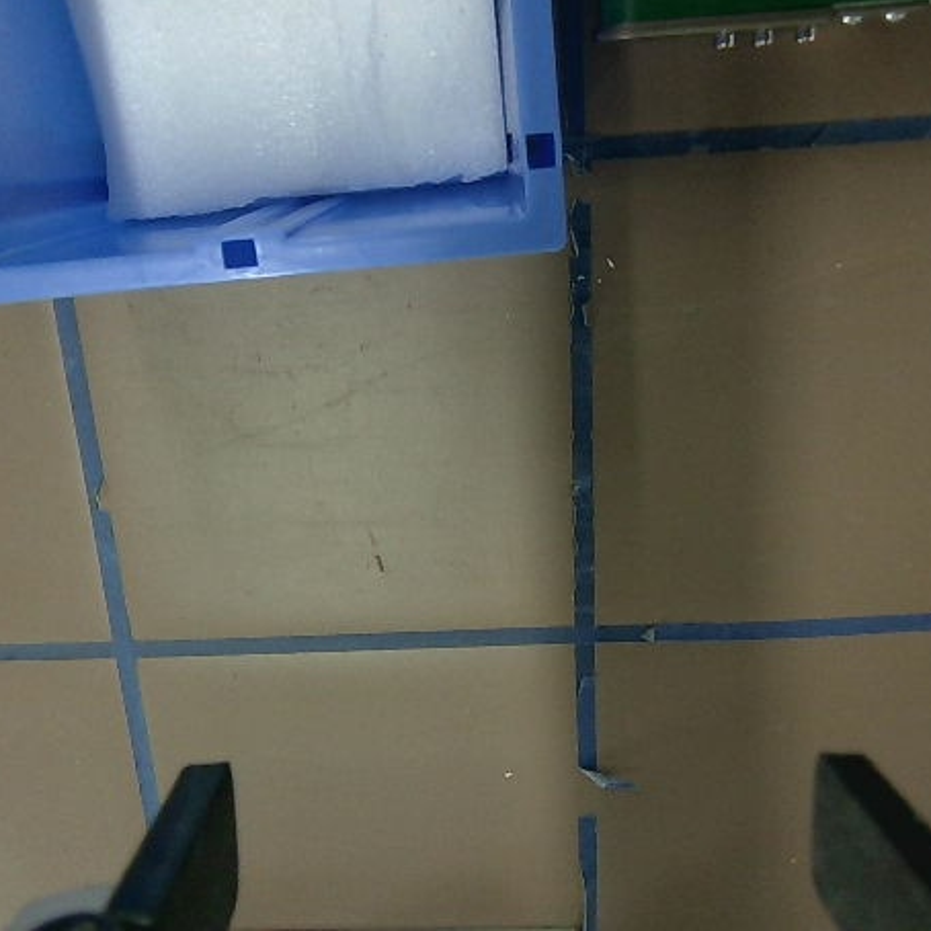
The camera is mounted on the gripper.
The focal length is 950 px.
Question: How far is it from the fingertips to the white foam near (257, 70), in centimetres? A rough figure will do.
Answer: Around 31 centimetres to the white foam near (257, 70).

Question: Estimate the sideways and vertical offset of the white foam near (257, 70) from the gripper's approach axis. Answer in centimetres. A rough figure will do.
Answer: You'd move 9 centimetres left and 18 centimetres up.

